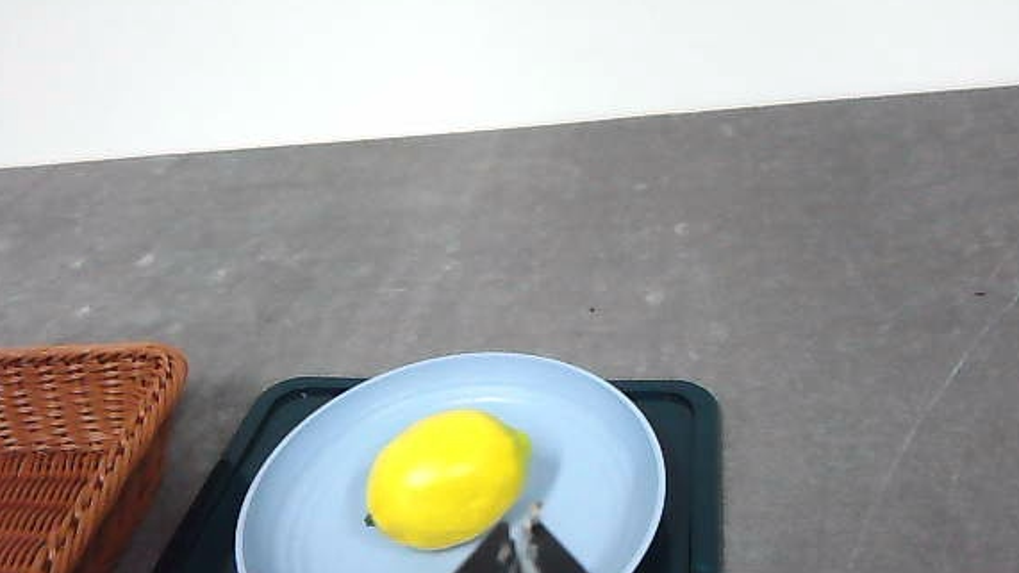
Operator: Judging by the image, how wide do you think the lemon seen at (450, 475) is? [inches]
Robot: 2.4
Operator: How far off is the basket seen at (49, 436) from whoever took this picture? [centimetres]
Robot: 46.8
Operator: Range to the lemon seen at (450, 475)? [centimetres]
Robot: 34.5
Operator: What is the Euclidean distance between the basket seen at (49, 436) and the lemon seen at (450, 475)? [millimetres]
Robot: 271
